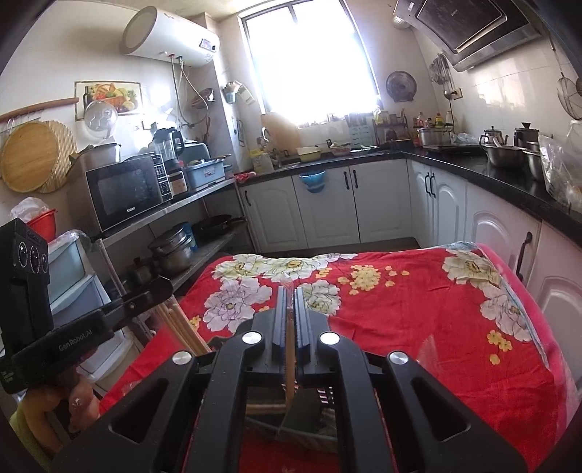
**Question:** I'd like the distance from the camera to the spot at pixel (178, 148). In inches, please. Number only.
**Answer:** 44.5

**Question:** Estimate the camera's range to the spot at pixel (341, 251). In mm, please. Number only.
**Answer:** 1719

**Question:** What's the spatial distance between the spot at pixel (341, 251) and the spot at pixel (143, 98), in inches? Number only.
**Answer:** 76.7

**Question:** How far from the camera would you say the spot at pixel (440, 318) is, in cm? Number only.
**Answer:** 28.2

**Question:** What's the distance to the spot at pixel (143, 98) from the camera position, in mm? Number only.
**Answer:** 1137

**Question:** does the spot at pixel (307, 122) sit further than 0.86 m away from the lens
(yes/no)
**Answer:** yes

